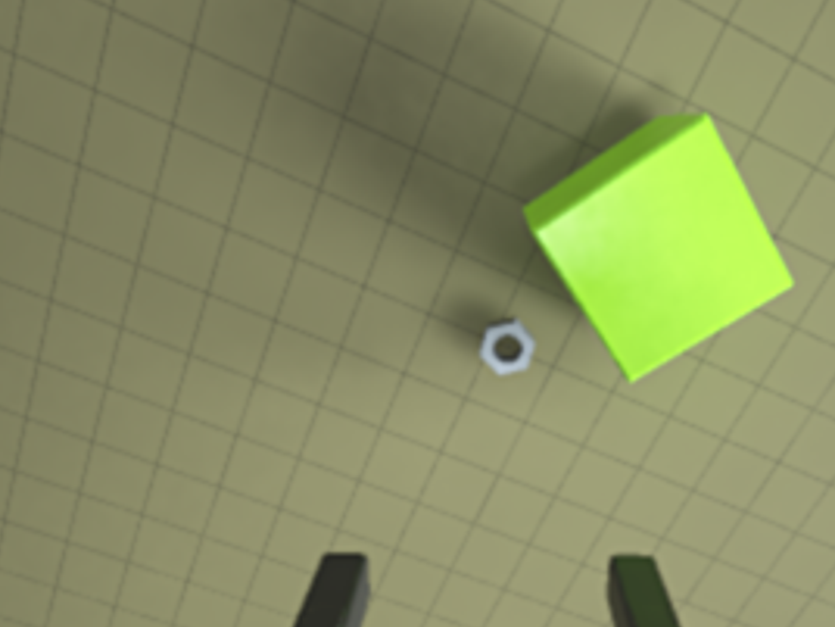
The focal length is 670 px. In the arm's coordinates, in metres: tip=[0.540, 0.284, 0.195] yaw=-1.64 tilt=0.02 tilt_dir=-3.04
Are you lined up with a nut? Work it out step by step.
Nut: pixel (506, 360)
Going straight down, the gripper lands at: (489, 386)
Error right in the image ≈ 0.005 m
Error up in the image ≈ 0.011 m
Image right, in the arm's axes = (cos(yaw), sin(yaw)) = (cos(-1.64), sin(-1.64)) = (-0.069, -0.998)
Image up, in the arm's axes = (-sin(yaw), cos(yaw)) = (0.998, -0.069)
Move = error right × image right + error up × image up = 0.005 × (-0.069, -0.998) + 0.011 × (0.998, -0.069) = (0.011, -0.006) m
Target = tip + move = (0.540, 0.284) + (0.011, -0.006) = (0.551, 0.278) m
Length of the move = √(0.011² + (-0.006)²) = 0.013 m
Lined up (within 0.02 m)? 0.013 < 0.02, so yes
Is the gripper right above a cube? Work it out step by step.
Cube: pixel (658, 241)
Going straight down, the gripper lands at: (489, 386)
Error right in the image ≈ 0.042 m
Error up in the image ≈ 0.058 m
Image right, in the arm's axes = (cos(yaw), sin(yaw)) = (cos(-1.64), sin(-1.64)) = (-0.069, -0.998)
Image up, in the arm's axes = (-sin(yaw), cos(yaw)) = (0.998, -0.069)
Move = error right × image right + error up × image up = 0.042 × (-0.069, -0.998) + 0.058 × (0.998, -0.069) = (0.055, -0.046) m
Target = tip + move = (0.540, 0.284) + (0.055, -0.046) = (0.595, 0.238) m
Length of the move = √(0.055² + (-0.046)²) = 0.072 m
Lined up (within 0.02 m)? 0.072 ≥ 0.02, so no
